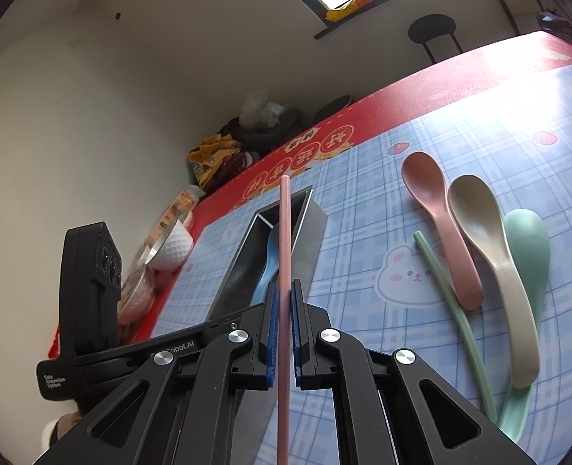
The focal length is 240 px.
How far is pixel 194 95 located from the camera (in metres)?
1.21

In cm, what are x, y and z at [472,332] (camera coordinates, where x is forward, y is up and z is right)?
(9.5, -5.6, 10.6)

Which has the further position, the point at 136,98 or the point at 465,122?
the point at 136,98

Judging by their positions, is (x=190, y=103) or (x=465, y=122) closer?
(x=465, y=122)

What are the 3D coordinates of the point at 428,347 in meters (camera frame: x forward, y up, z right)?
(0.110, -0.068, 0.085)

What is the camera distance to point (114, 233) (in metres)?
0.75

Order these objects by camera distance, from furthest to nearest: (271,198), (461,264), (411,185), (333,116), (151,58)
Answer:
(151,58), (333,116), (271,198), (411,185), (461,264)

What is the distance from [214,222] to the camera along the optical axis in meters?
0.57

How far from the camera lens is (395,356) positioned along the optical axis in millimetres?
64

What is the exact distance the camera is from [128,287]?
55.2 cm

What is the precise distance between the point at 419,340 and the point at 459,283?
0.136 ft

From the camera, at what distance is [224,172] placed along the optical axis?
2.933ft

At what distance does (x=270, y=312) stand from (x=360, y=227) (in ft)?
0.50

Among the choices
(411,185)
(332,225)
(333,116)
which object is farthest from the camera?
(333,116)

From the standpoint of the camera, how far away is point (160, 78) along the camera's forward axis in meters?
1.04

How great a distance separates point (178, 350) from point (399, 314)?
5.28 inches

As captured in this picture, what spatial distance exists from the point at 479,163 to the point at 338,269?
0.542ft

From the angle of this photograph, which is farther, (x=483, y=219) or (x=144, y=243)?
(x=144, y=243)

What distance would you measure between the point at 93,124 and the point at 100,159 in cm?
19.8

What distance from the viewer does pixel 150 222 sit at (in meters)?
0.88

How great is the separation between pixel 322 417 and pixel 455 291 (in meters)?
0.12

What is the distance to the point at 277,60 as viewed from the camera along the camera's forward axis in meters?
0.98

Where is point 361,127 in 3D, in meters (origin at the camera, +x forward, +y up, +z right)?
(0.354, 0.173, 0.126)
